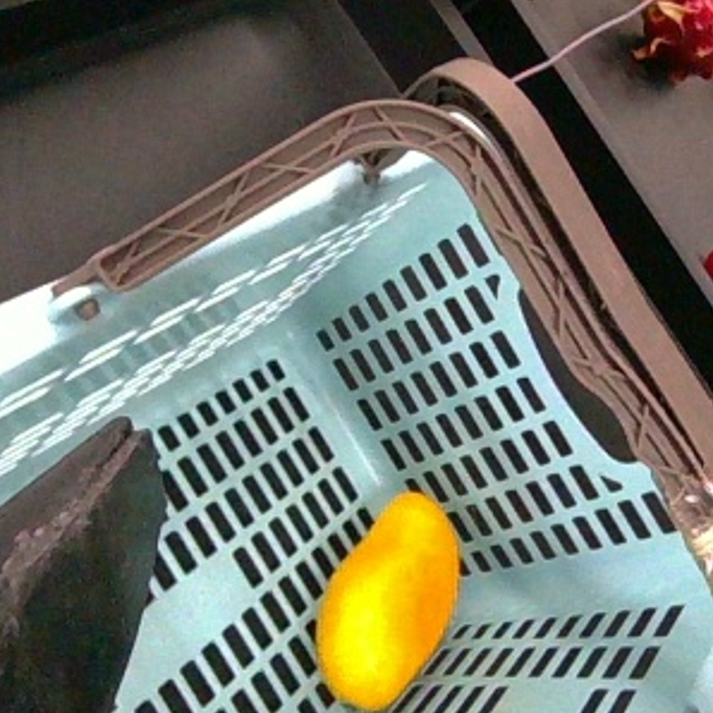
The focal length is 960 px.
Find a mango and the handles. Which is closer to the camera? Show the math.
Mango: at (388, 599), depth ≈ 50.6 cm
Handles: at (589, 326), depth ≈ 25.3 cm
Comparison: 25.3 < 50.6
Closer to the camera: handles
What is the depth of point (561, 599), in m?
0.525
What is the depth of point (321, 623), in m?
0.507
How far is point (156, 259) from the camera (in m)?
0.267
